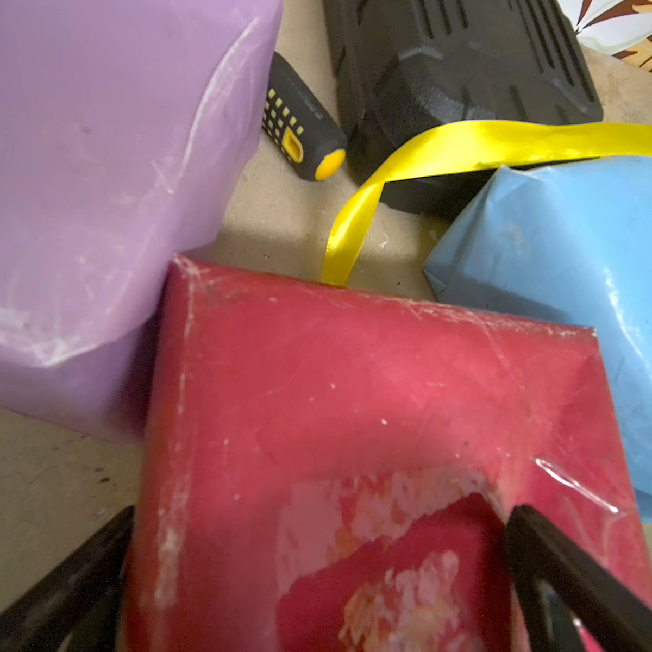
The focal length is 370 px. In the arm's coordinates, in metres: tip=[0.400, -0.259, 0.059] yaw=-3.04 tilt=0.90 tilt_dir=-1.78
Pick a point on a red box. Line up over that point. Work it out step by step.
Red box: at (378, 394)
Where the gripper would land: (332, 529)
Error right in the image ≈ 0.001 m
Error up in the image ≈ 0.028 m
Image right, in the arm's axes = (cos(yaw), sin(yaw)) = (cos(-3.04), sin(-3.04)) = (-0.995, -0.101)
Image up, in the arm's axes = (-sin(yaw), cos(yaw)) = (0.101, -0.995)
Move = error right × image right + error up × image up = 0.001 × (-0.995, -0.101) + 0.028 × (0.101, -0.995) = (0.002, -0.028) m
Target = tip + move = (0.400, -0.259) + (0.002, -0.028) = (0.402, -0.287) m
Length of the move = √(0.002² + (-0.028)²) = 0.028 m
Lined up to begin with (within 0.02 m)? 0.028 ≥ 0.02, so no
